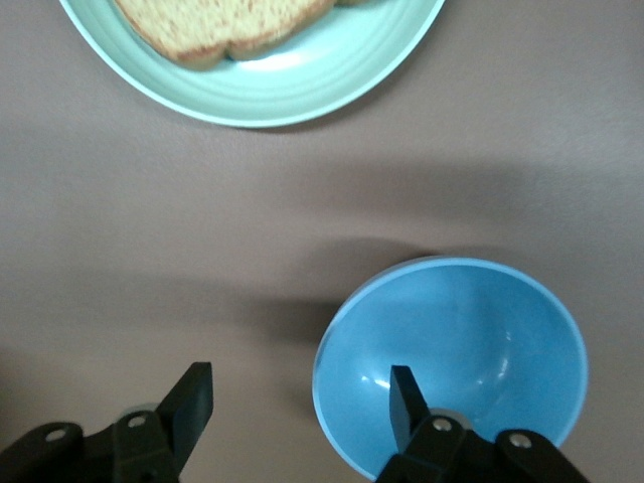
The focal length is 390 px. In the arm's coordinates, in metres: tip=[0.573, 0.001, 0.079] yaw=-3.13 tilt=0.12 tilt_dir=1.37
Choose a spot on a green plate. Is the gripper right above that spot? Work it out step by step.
Green plate: pixel (302, 101)
Spot straight below the gripper: (312, 317)
Error right in the image ≈ -0.001 m
Error up in the image ≈ 0.127 m
Image right, in the arm's axes = (cos(yaw), sin(yaw)) = (cos(-3.13), sin(-3.13)) = (-1.000, -0.012)
Image up, in the arm's axes = (-sin(yaw), cos(yaw)) = (0.012, -1.000)
Move = error right × image right + error up × image up = -0.001 × (-1.000, -0.012) + 0.127 × (0.012, -1.000) = (0.003, -0.127) m
Goal = tip + move = (0.573, 0.001) + (0.003, -0.127) = (0.576, -0.126) m
Length of the move = √(0.003² + (-0.127)²) = 0.127 m
Lined up (within 0.02 m)? 0.127 ≥ 0.02, so no
